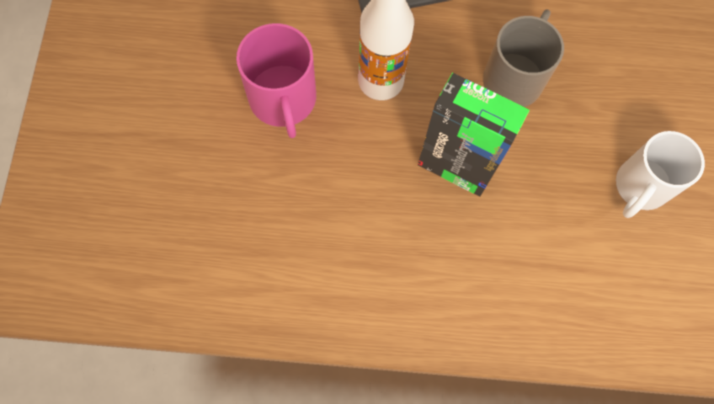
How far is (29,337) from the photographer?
2.614 feet

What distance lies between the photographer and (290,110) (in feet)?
2.61

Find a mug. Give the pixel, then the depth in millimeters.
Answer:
(525, 54), 907 millimeters

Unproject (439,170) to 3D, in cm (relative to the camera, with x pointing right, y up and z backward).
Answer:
(10.2, 3.9, -84.6)

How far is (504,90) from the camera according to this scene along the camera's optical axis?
2.823ft

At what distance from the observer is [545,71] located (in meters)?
0.81

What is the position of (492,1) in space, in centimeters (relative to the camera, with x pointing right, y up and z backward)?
(18.6, 27.5, -94.3)

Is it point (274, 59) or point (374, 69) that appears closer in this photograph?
point (374, 69)

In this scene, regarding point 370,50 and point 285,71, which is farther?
point 285,71

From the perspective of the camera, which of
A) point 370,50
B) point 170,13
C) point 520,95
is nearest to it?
point 370,50

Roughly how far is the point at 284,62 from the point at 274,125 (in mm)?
86

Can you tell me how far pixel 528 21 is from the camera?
84.0 centimetres

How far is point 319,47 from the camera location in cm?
91.7

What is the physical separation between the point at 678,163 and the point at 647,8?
0.800ft

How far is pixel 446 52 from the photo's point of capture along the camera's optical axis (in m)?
0.92

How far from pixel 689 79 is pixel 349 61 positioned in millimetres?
450

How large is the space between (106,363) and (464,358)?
0.93 m

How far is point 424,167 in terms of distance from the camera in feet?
2.83
